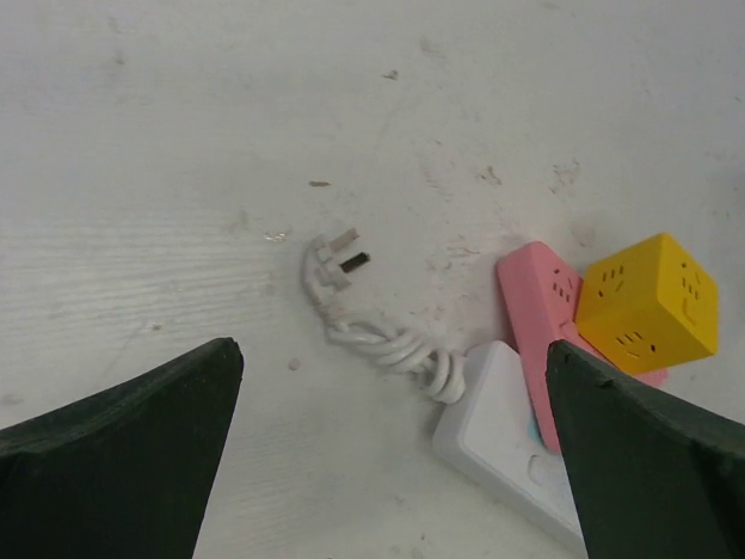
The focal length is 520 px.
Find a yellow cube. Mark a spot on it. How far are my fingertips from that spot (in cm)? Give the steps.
Where the fingertips would meet: at (391, 348), depth ≈ 14.9 cm
Yellow cube: at (645, 319), depth ≈ 29.7 cm
Ahead = object depth − fingertip depth = 29.7 − 14.9 = 14.8 cm
Right of the fingertips ≈ 14.1 cm
Down from the fingertips ≈ 0.0 cm
Distance = √(ahead² + right² + down²) = √(14.8² + 14.1² + 0.0²) = 20.4 cm
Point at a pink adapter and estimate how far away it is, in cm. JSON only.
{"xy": [540, 282], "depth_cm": 32.8}
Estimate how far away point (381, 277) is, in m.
0.330
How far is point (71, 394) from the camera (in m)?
0.258
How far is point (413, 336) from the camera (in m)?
0.312
